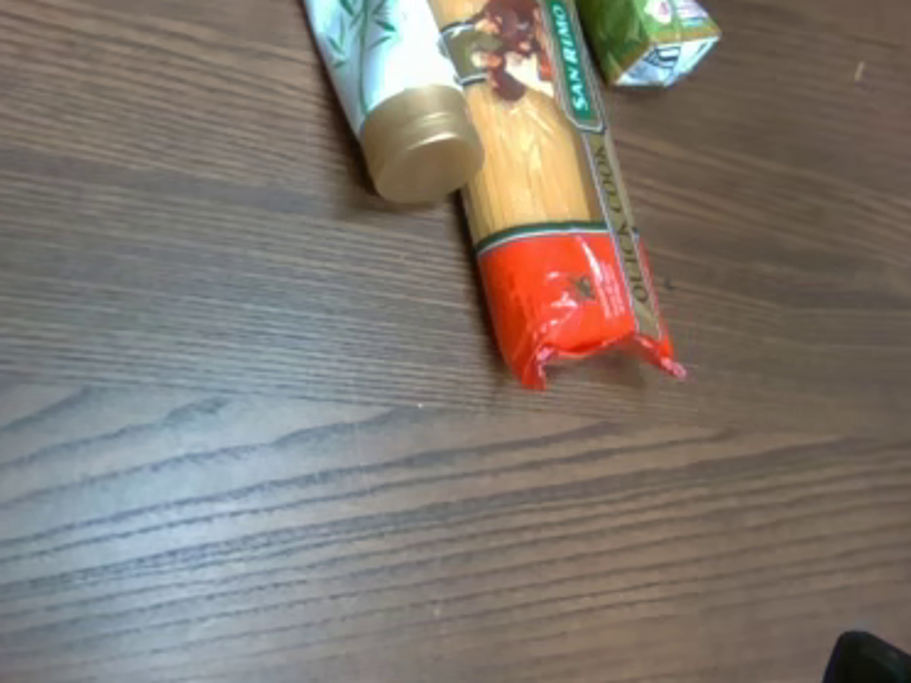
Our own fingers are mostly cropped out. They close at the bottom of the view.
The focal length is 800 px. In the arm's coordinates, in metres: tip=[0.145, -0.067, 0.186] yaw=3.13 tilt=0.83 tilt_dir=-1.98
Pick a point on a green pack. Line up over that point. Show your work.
Green pack: pixel (655, 30)
Spot straight below the gripper: (158, 647)
Offset right in the image ≈ 0.205 m
Offset up in the image ≈ 0.290 m
Image right, in the arm's axes = (cos(yaw), sin(yaw)) = (cos(3.13), sin(3.13)) = (-1.000, 0.012)
Image up, in the arm's axes = (-sin(yaw), cos(yaw)) = (-0.012, -1.000)
Move = offset right × image right + offset up × image up = 0.205 × (-1.000, 0.012) + 0.290 × (-0.012, -1.000) = (-0.208, -0.288) m
Goal = tip + move = (0.145, -0.067) + (-0.208, -0.288) = (-0.063, -0.355) m
Length of the move = √((-0.208)² + (-0.288)²) = 0.355 m
Lined up before the move (within 0.02 m)? 0.355 ≥ 0.02, so no
